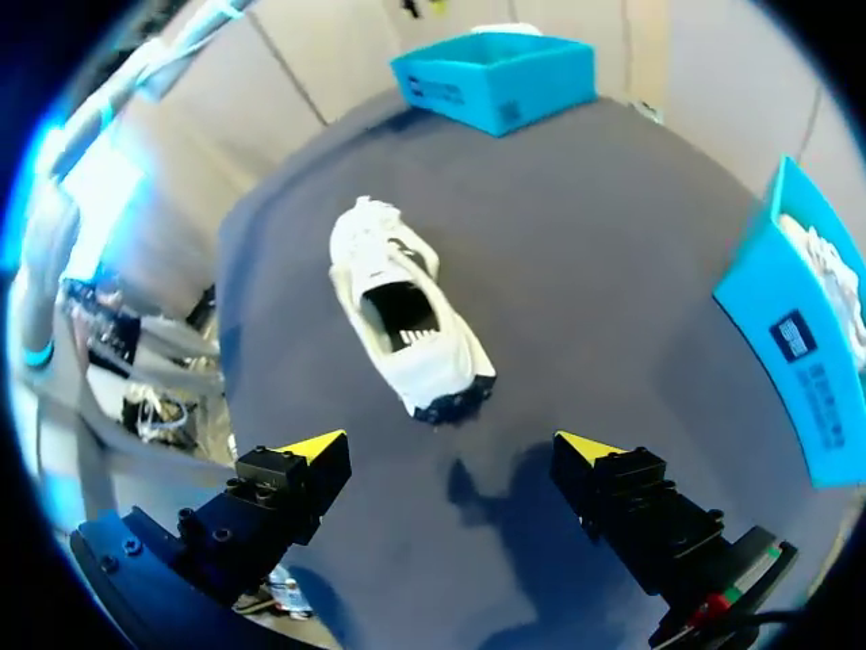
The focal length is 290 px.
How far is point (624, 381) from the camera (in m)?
0.236
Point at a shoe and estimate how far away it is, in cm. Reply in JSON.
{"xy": [455, 362], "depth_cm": 19.6}
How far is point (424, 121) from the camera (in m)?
0.490
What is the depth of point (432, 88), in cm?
41.7
